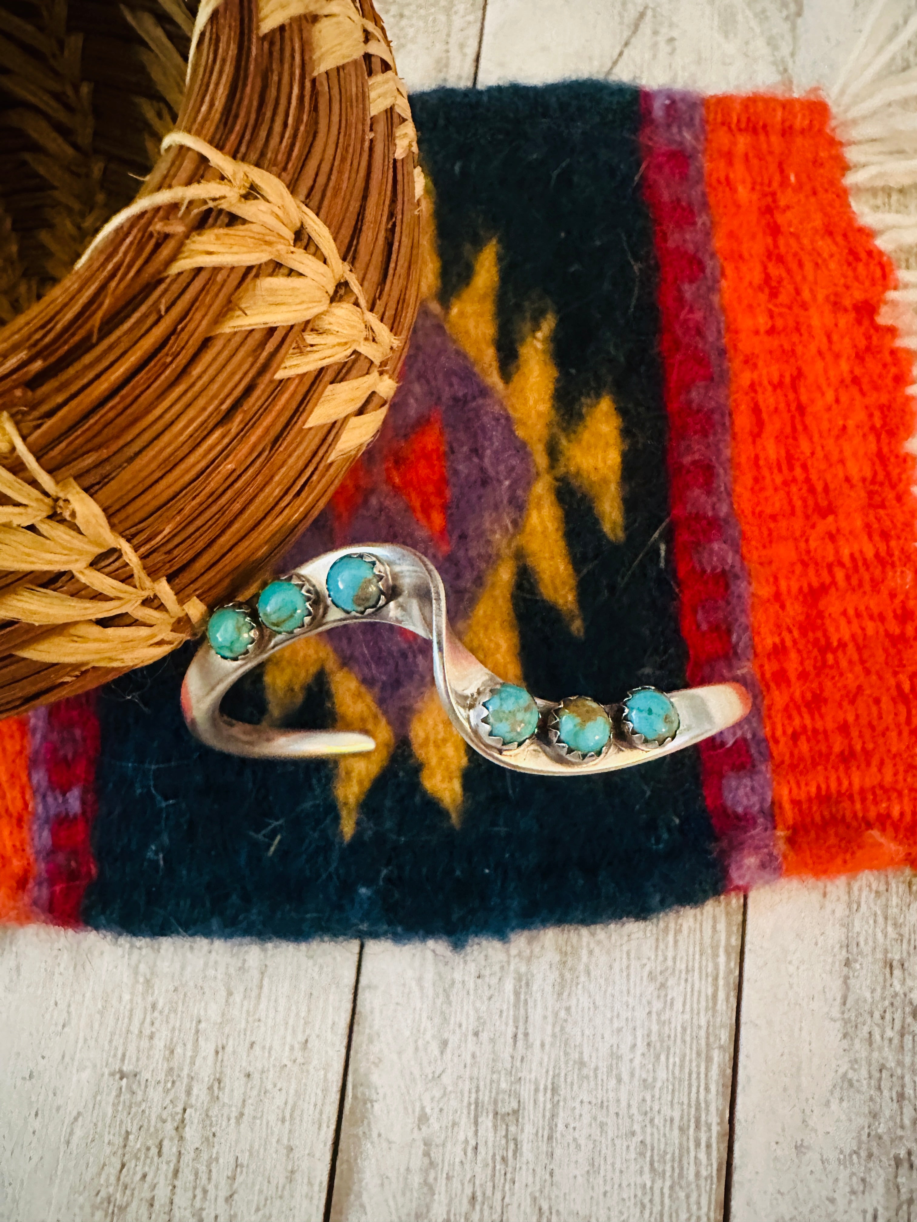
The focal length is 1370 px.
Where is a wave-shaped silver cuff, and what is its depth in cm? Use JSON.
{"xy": [455, 676], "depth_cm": 15.2}
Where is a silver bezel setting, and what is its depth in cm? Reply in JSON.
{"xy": [569, 750], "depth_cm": 15.3}
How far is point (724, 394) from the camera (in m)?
0.187
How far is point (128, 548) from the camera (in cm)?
12.9
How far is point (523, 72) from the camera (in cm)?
20.5
